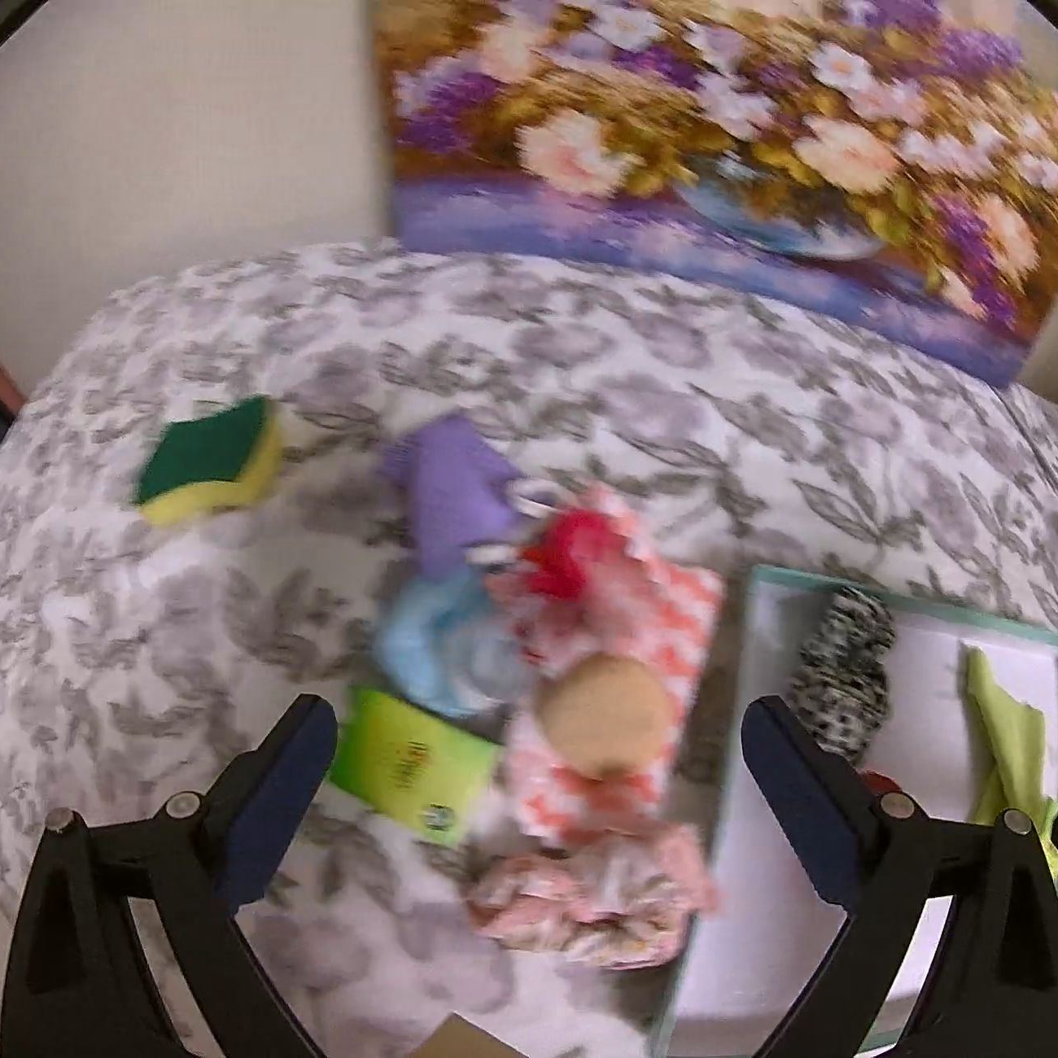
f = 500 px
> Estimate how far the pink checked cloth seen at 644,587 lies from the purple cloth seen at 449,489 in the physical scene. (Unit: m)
approx. 0.096 meters
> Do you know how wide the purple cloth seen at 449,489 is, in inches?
approx. 2.1 inches
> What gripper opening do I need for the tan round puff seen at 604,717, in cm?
approx. 4.9 centimeters
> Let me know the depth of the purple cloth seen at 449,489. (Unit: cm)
approx. 21.9 centimeters
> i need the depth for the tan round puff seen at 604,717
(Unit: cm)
approx. 17.7 centimeters
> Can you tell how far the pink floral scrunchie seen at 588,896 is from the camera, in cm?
approx. 15.5 centimeters
